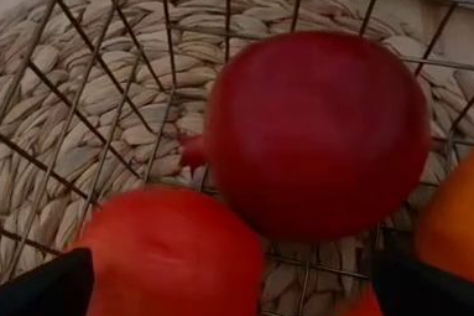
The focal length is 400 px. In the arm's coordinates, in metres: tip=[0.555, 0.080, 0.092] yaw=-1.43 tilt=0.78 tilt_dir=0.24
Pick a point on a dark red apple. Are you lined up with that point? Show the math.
Dark red apple: at (316, 131)
Where the gripper would land, going straight down: (242, 286)
Offset right in the picture: about 0.025 m
Offset up in the picture: about 0.041 m
Picture right, in the arm's axes = (cos(yaw), sin(yaw)) = (cos(-1.43), sin(-1.43)) = (0.140, -0.990)
Picture up, in the arm's axes = (-sin(yaw), cos(yaw)) = (0.990, 0.140)
Move = offset right * picture right + offset up * picture up = 0.025 * (0.140, -0.990) + 0.041 * (0.990, 0.140) = (0.044, -0.019) m
New position = tip + move = (0.555, 0.080) + (0.044, -0.019) = (0.599, 0.061) m
Length of the move = sqrt(0.044^2 + (-0.019)^2) = 0.048 m
Lined up (within 0.02 m)? 0.048 >= 0.02, so no
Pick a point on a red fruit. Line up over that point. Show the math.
Red fruit: at (159, 289)
Where the gripper would land, going straight down: (242, 286)
Offset right in the picture: about -0.025 m
Offset up in the picture: about -0.003 m
Picture right, in the arm's axes = (cos(yaw), sin(yaw)) = (cos(-1.43), sin(-1.43)) = (0.140, -0.990)
Picture up, in the arm's axes = (-sin(yaw), cos(yaw)) = (0.990, 0.140)
Move = offset right * picture right + offset up * picture up = -0.025 * (0.140, -0.990) + (-0.003) * (0.990, 0.140) = (-0.006, 0.024) m
New position = tip + move = (0.555, 0.080) + (-0.006, 0.024) = (0.549, 0.104) m
Length of the move = sqrt((-0.006)^2 + 0.024^2) = 0.025 m
Lined up already (within 0.02 m)? 0.025 >= 0.02, so no
